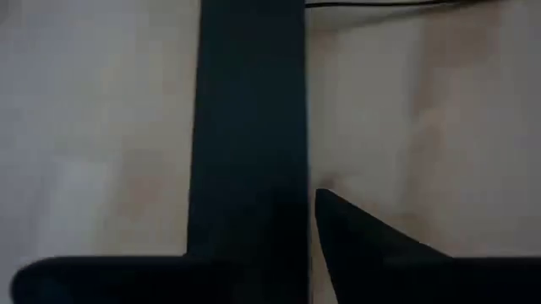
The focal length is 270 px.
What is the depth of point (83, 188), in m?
0.172
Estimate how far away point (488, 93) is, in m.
0.129
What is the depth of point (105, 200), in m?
0.167
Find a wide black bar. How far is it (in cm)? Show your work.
Position in the image: (248, 191)
Edges: (193, 152), (306, 152)
Span in pixels = 306 - 193 = 113 px
Real span: about 5.9 cm
Distance = focal length * real span / span in pixels = 270 * 5.9 / 113 = 14.1 cm
